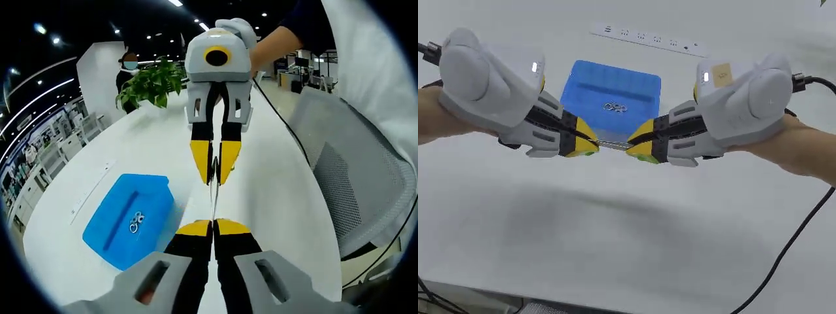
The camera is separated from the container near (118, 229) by 18.9 centimeters.
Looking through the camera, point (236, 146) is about 14.1 centimeters away.
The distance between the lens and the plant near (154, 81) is 53.9 centimeters.
